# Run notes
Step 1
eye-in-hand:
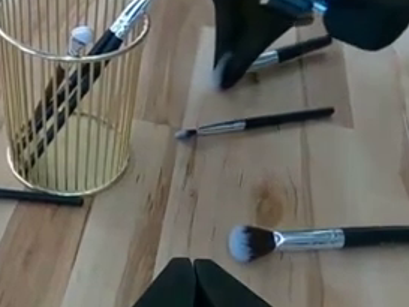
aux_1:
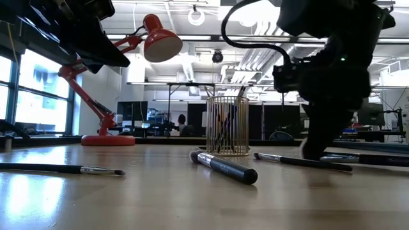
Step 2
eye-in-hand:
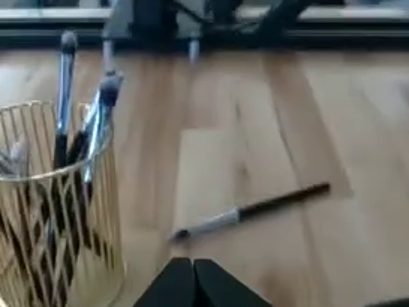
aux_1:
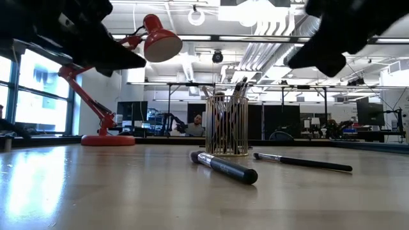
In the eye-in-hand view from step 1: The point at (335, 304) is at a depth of 27 cm.
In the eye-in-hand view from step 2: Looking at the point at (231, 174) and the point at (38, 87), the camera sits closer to the point at (231, 174).
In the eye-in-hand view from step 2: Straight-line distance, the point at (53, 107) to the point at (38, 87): 26 cm.
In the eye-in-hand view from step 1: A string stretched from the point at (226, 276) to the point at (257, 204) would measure 22 cm.
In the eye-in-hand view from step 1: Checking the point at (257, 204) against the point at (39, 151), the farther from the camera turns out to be the point at (257, 204).
